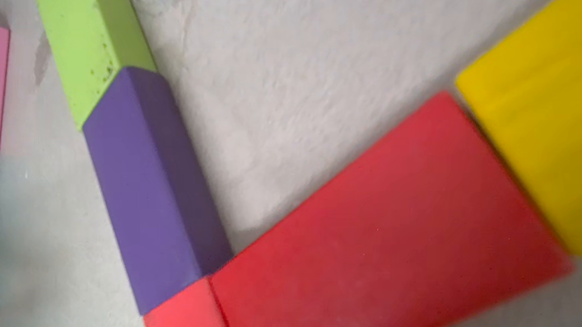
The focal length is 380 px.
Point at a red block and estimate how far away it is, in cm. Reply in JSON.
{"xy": [420, 237], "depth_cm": 6.2}
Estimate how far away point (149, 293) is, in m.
0.105
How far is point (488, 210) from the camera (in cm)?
5.6
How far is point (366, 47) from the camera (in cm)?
7.9
